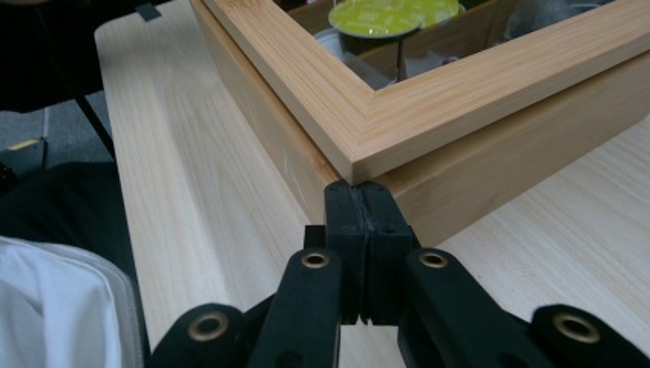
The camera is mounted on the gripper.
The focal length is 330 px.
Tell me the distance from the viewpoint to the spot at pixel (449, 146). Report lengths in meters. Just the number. 0.126
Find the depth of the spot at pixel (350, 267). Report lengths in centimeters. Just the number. 7.6
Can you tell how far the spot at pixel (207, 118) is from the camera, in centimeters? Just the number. 27.0
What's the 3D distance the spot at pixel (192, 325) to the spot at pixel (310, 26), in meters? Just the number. 0.206
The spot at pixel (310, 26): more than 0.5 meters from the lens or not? No.
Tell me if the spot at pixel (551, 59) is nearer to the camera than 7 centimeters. No.
